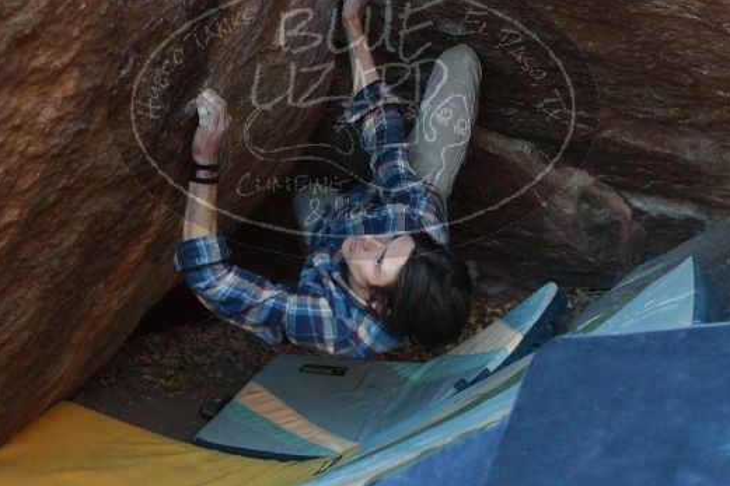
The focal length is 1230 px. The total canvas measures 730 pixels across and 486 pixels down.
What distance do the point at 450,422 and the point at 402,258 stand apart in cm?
57

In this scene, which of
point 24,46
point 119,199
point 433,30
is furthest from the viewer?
point 433,30

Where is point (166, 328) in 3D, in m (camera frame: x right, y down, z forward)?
(-0.62, 0.27, 3.82)

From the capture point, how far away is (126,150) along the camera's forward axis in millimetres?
2523

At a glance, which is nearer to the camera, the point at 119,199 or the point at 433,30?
the point at 119,199

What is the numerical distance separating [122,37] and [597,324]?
136 cm

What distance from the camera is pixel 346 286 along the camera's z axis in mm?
2938

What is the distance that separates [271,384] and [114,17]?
1.39 meters

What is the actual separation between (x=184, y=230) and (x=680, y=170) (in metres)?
1.45

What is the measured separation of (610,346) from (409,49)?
128 centimetres

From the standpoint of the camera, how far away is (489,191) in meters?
3.61

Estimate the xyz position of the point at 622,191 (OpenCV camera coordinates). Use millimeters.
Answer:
(765, -154, 3646)

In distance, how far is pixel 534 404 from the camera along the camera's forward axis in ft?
6.99

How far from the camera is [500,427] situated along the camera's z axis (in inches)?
82.0

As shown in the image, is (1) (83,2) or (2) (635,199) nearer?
(1) (83,2)

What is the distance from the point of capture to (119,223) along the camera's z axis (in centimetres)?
270

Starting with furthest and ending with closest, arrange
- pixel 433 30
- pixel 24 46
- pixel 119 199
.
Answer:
pixel 433 30 > pixel 119 199 > pixel 24 46

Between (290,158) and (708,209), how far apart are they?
121cm

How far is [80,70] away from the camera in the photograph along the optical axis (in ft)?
7.43

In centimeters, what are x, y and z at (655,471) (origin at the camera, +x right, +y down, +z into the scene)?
(47, 37, 197)

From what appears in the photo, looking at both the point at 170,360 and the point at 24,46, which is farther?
the point at 170,360

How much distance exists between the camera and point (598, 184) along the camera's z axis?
3.62 m

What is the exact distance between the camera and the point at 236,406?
10.7ft
